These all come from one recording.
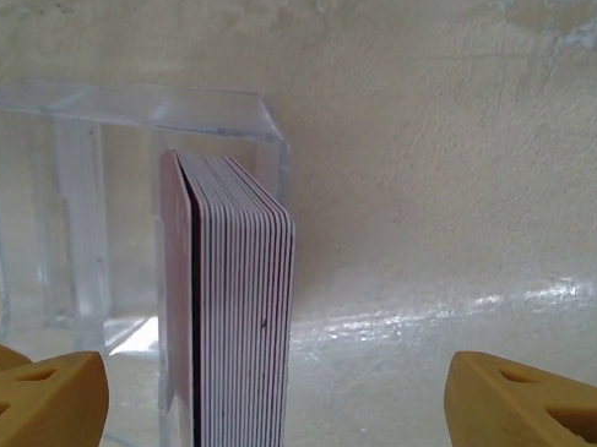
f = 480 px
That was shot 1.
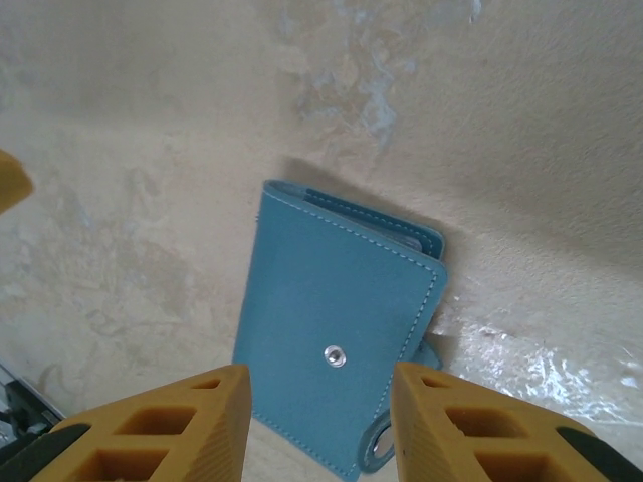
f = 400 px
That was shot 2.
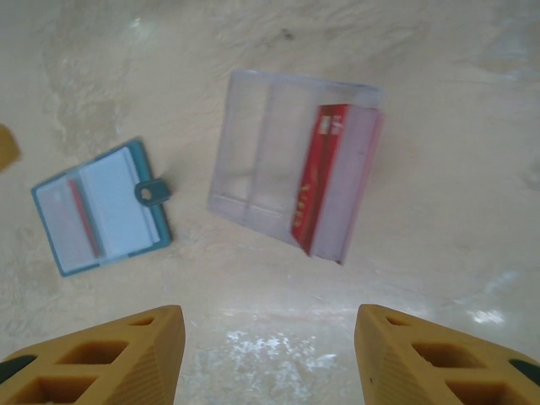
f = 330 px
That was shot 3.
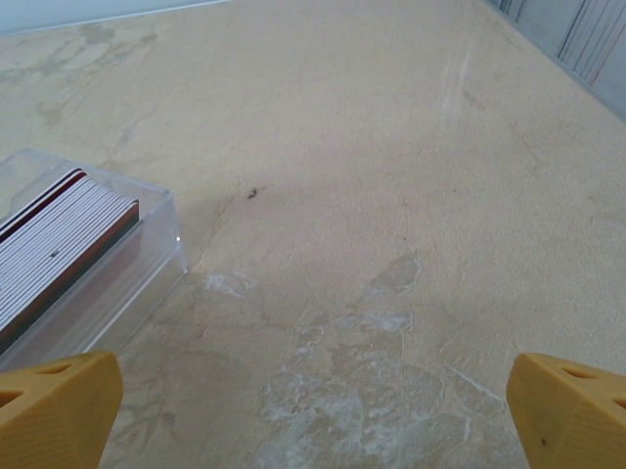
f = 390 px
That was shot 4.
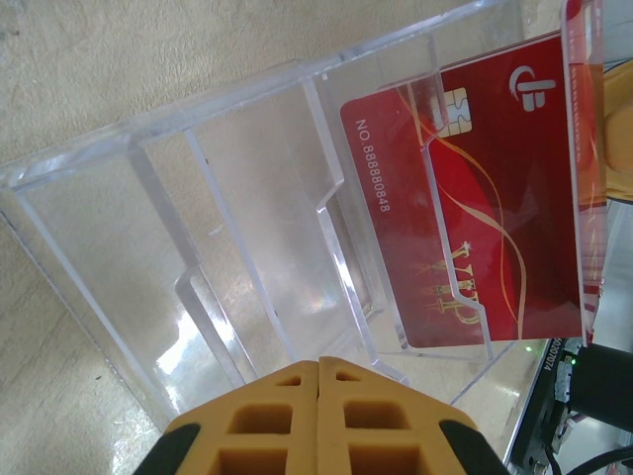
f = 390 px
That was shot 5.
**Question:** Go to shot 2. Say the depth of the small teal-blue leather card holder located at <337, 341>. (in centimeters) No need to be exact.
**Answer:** around 15 cm

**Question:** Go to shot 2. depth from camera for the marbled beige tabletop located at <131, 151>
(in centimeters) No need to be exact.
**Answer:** around 22 cm

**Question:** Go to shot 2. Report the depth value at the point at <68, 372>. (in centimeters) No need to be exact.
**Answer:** around 35 cm

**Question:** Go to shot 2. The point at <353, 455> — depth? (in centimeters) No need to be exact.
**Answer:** around 16 cm

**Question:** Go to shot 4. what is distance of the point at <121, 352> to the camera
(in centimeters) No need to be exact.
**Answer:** around 16 cm

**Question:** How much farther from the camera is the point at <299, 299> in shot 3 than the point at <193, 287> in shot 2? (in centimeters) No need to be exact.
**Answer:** 6 cm

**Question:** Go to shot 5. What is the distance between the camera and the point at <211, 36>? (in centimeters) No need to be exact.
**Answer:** around 11 cm

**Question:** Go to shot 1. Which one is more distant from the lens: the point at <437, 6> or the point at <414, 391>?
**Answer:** the point at <414, 391>

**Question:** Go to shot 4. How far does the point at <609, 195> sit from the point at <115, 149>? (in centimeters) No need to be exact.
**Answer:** around 28 cm

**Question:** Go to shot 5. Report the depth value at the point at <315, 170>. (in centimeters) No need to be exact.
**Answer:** around 14 cm

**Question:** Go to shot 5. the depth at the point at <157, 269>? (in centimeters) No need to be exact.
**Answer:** around 11 cm

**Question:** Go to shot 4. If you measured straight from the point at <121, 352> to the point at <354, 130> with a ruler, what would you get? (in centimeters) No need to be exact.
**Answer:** around 17 cm

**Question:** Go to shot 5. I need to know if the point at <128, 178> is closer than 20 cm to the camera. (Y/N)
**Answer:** Y

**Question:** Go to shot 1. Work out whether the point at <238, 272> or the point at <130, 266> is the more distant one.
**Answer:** the point at <130, 266>

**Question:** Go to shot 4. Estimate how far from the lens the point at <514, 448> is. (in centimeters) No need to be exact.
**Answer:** around 13 cm

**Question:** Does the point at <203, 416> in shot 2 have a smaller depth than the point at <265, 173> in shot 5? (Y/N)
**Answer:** Y

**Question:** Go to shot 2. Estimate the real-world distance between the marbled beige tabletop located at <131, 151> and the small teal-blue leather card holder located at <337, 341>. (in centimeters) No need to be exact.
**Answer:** around 16 cm

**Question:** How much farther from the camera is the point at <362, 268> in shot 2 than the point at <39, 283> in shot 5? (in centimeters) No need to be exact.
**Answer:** 5 cm

